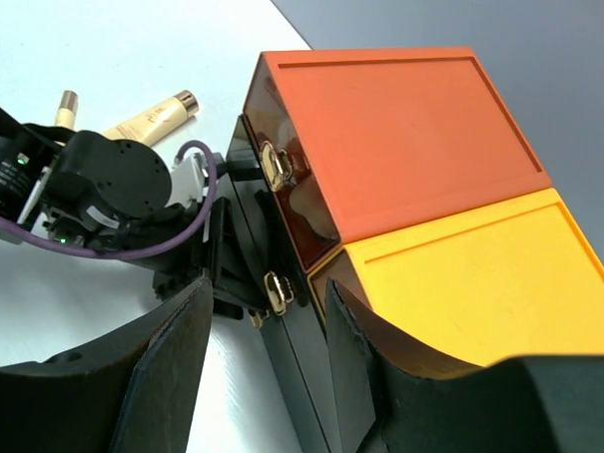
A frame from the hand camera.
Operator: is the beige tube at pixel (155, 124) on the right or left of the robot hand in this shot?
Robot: left
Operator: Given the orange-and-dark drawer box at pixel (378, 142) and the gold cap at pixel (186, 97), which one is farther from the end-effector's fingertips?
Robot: the gold cap
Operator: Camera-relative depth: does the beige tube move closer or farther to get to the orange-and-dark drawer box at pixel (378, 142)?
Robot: closer
